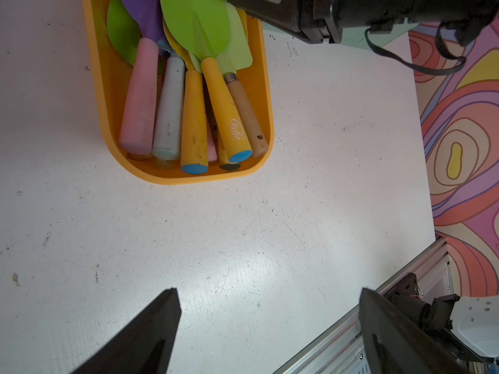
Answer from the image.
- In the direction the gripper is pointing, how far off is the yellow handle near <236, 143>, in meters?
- 0.13 m
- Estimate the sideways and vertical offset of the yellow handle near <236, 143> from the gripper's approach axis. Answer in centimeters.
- 3 cm to the left, 3 cm up
